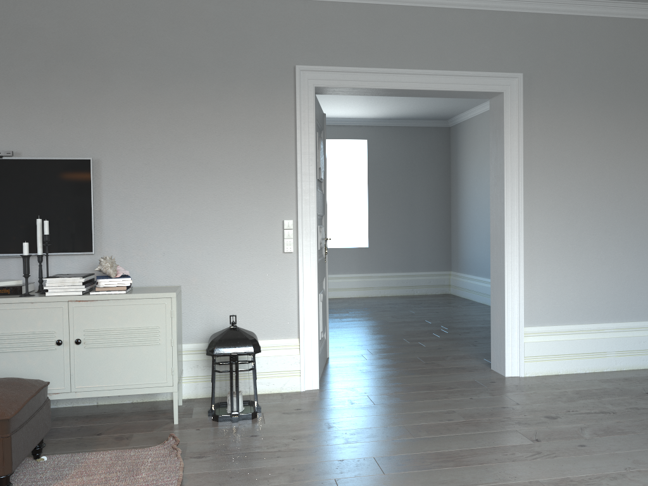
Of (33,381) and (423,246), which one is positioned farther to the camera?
(423,246)

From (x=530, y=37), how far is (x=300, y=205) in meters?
2.10

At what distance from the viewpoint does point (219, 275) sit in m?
3.74

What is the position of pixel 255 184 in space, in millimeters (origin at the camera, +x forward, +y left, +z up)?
(3768, 461, 369)

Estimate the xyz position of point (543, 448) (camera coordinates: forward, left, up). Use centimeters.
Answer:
(279, -109, -104)

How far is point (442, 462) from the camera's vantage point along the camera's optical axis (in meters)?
2.65

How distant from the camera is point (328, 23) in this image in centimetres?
383

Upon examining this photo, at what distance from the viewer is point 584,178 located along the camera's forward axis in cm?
419

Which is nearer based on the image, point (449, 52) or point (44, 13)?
point (44, 13)

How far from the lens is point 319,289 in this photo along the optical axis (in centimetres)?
425

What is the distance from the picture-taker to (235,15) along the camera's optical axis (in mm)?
3719

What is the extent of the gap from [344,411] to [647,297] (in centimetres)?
260

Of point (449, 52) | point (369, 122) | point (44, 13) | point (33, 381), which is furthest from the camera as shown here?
point (369, 122)

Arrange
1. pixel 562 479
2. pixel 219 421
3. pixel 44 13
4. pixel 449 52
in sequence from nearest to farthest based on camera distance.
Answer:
pixel 562 479, pixel 219 421, pixel 44 13, pixel 449 52

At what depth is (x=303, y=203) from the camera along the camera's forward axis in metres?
3.80

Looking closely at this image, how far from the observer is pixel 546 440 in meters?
2.90

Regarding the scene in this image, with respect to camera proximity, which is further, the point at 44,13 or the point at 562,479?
the point at 44,13

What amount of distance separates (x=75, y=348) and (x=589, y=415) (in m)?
2.95

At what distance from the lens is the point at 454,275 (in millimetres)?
8804

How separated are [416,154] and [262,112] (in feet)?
17.8

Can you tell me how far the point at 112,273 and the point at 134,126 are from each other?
3.32ft

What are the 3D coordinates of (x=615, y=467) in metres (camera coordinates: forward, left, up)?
(2.57, -1.34, -1.05)

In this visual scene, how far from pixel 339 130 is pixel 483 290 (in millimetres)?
3201
